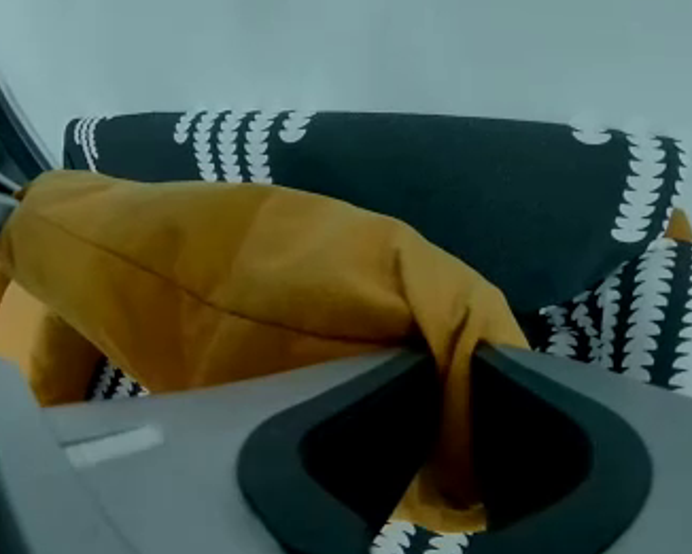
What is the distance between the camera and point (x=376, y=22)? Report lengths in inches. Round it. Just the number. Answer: 11
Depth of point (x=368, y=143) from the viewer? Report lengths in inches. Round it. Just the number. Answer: 15
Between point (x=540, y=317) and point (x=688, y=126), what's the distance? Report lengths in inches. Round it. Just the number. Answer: 14
